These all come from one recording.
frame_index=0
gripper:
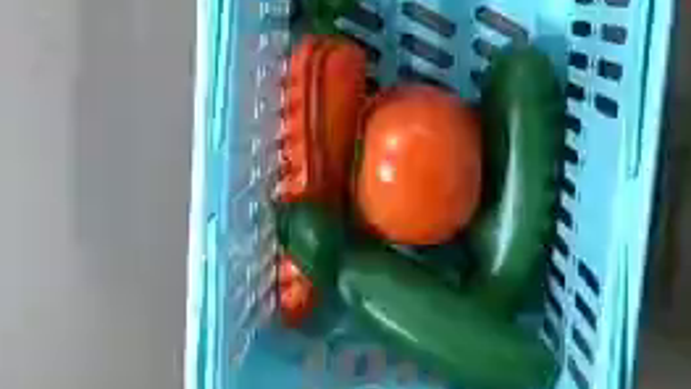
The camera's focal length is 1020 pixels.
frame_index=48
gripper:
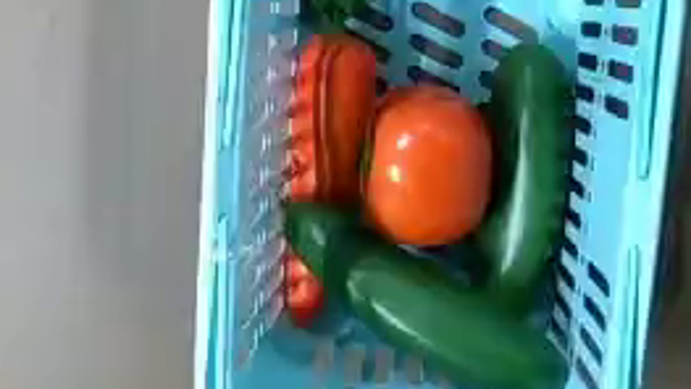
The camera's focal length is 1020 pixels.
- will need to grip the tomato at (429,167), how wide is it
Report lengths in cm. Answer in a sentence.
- The width of the tomato at (429,167) is 6.4 cm.
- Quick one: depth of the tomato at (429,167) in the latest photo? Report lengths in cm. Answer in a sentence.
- The distance from the camera to the tomato at (429,167) in the latest photo is 51.3 cm.
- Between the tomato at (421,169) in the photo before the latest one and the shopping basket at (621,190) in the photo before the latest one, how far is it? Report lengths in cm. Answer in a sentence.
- A string stretched from the shopping basket at (621,190) in the photo before the latest one to the tomato at (421,169) in the photo before the latest one would measure 11.1 cm.
